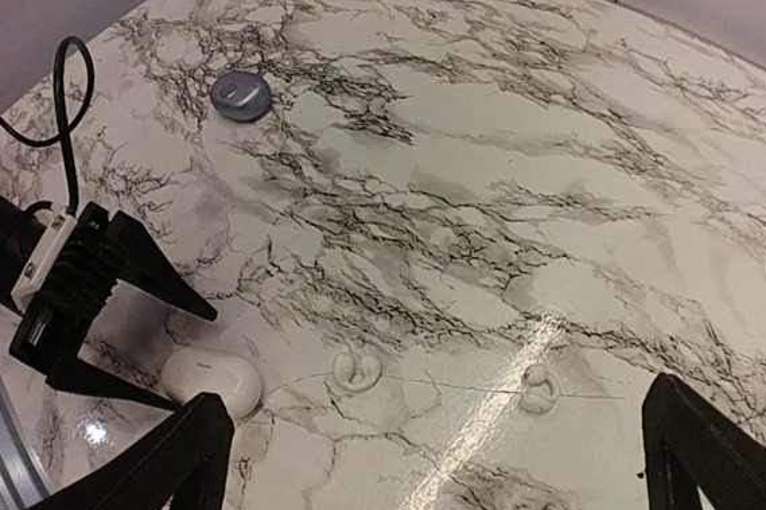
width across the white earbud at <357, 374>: 0.027 metres
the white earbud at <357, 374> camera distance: 0.258 metres
